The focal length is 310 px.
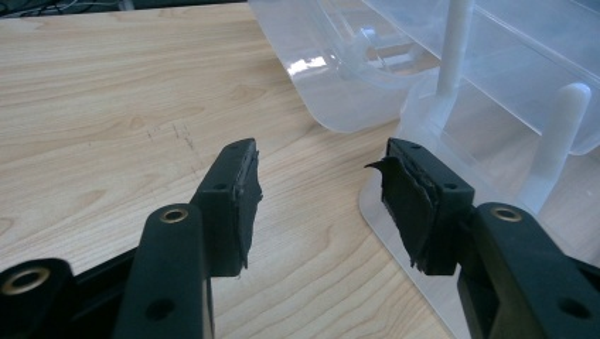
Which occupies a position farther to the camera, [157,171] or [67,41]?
[67,41]

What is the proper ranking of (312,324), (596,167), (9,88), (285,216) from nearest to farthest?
(312,324) < (285,216) < (9,88) < (596,167)

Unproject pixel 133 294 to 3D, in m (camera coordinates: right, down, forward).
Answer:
(-0.029, 0.022, 0.053)

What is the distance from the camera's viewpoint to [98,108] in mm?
259

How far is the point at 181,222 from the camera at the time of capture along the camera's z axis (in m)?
0.072

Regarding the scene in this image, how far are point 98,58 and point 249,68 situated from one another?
0.146m

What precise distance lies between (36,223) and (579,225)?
43.2 cm

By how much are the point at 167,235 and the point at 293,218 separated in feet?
0.540

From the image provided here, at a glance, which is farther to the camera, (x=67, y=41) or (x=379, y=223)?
(x=67, y=41)

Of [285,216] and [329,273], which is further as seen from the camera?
[285,216]

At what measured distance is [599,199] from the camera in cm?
30.6

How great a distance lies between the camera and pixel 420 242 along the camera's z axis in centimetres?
8.5

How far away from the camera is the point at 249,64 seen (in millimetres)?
336

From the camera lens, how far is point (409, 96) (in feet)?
0.577

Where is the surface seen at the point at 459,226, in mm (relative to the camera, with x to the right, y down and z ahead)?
(41, 15, 80)

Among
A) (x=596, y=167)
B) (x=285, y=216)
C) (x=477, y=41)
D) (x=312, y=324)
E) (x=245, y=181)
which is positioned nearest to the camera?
(x=245, y=181)

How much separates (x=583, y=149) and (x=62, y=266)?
0.182 meters

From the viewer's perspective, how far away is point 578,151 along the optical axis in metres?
0.128

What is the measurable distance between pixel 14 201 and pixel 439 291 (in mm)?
291

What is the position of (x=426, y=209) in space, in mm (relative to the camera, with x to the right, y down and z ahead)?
(34, 11, 83)

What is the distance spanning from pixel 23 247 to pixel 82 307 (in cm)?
17.2

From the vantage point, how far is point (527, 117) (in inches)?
5.25

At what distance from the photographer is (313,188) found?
9.81 inches
